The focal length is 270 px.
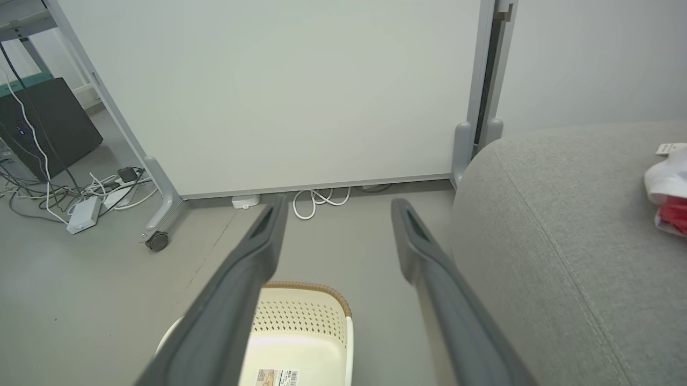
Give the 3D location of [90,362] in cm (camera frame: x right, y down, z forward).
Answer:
(-57.0, 39.0, 55.8)

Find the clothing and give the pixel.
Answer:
(670,187)

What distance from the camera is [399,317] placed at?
1.804ft

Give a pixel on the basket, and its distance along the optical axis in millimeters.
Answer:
(300,321), 518 millimeters

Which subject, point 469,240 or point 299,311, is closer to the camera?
point 469,240

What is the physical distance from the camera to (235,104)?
69.8 cm

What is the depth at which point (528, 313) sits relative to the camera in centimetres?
24.4

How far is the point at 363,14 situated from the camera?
1.823 ft

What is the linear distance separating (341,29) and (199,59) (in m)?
0.356

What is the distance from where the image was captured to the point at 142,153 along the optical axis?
2.687ft

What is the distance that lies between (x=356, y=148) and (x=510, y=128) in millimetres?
420

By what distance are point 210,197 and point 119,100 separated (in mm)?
379

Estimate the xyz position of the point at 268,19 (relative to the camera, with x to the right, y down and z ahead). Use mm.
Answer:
(-162, -384, 572)

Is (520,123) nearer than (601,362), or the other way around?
(601,362)

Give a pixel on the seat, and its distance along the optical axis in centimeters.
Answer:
(564,225), 25.4 centimeters

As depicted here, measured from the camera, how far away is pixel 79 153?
1.673m

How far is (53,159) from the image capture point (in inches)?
57.41

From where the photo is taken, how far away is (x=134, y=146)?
80.4cm

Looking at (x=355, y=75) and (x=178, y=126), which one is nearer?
(x=355, y=75)

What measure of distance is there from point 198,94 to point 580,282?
824mm
